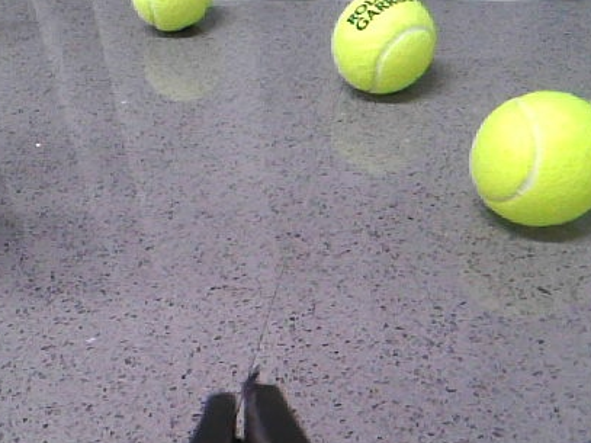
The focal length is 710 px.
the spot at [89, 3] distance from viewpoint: 683 mm
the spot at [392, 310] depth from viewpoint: 325 mm
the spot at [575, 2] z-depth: 594 mm
